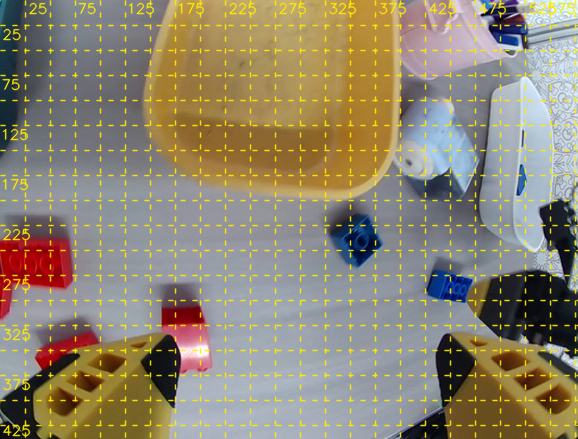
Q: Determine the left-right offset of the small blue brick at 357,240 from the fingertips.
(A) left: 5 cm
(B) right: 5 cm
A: (B) right: 5 cm
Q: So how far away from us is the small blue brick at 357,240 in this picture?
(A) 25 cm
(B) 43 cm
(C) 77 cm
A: (A) 25 cm
